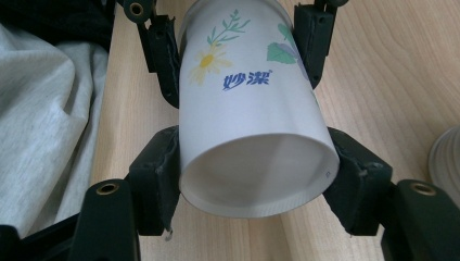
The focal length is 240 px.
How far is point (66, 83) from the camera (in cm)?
20.0
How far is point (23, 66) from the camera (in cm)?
18.1
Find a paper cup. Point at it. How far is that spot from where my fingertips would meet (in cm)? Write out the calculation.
Where the fingertips would meet: pixel (248, 144), depth ~ 11.2 cm
Paper cup: pixel (259, 159), depth ~ 6.9 cm
Forward = object depth - fingertip depth = 6.9 - 11.2 = -4.3 cm
Right of the fingertips ~ 0.0 cm
Down from the fingertips ~ 0.2 cm
Total distance = sqrt(forward**2 + right**2 + down**2) = sqrt((-4.3)**2 + 0.0**2 + 0.2**2) = 4.3 cm
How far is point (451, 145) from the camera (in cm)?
13.5
